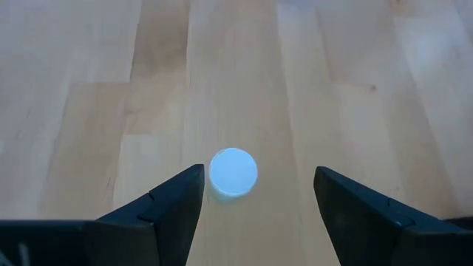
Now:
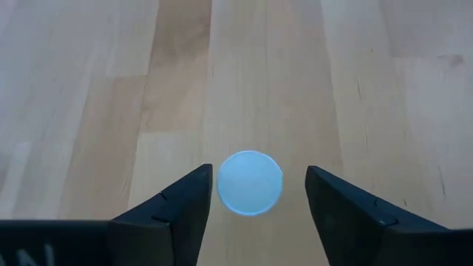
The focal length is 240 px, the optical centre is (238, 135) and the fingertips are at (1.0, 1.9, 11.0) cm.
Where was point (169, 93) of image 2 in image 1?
[151, 99]
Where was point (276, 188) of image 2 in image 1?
[251, 181]
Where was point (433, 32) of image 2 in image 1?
[358, 66]
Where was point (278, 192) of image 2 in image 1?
[252, 185]
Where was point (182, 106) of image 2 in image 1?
[164, 111]
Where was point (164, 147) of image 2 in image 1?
[147, 147]
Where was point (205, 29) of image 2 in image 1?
[183, 45]
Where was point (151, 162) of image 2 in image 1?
[135, 162]
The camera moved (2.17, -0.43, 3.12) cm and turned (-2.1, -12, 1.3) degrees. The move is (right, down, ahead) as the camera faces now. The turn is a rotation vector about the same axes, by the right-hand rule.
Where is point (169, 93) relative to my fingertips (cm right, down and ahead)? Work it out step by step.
In image 1: (151, 99)
Lens distortion: small
With the camera's turn undone = (151, 99) rotated by (2.1, 12, -1.3) degrees = (203, 93)
Shift in x = 203 − 169 = 34 px
Pixels from centre = 203 − 238 = -35 px
Depth = (focal length × move right − pixels from centre × move ahead) / shift = (240 × 2.17 − (-35) × 3.12) / 34 = (520.8 − (-109.2)) / 34 = 630 / 34 = 18.5 cm
Right of the camera = (x − centre x) × depth / focal length = (169 − 238) × 18.5 / 240 = -5.3 cm
Down from the camera = (y − centre y) × depth / focal length = (93 − 135) × 18.5 / 240 = -3.2 cm
From the fingertips = (right, down, depth) − fingertips = (-5.3, -3.2, 18.5) − (1.0, 1.9, 11.0) = (-6.3, -5.1, 7.5) cm
Between the fingers? no
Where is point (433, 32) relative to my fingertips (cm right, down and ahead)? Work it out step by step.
In image 1: (358, 66)
Lens distortion: small
With the camera's turn undone = (358, 66) rotated by (2.1, 12, -1.3) degrees = (429, 42)
Shift in y = 42 − 32 = 10 px
Pixels from centre = 42 − 135 = -93 px
Depth = (focal length × move down − pixels from centre × move ahead) / shift = (240 × (-0.43) − (-93) × 3.12) / 10 = (-103.2 − (-290.16)) / 10 = 186.96 / 10 = 18.7 cm
Right of the camera ≈ 15.4 cm
Down from the camera ≈ -8.1 cm
From the fingertips = (right, down, depth) − fingertips = (15.4, -8.1, 18.7) − (1.0, 1.9, 11.0) = (14.4, -10.0, 7.7) cm
Between the fingers? no
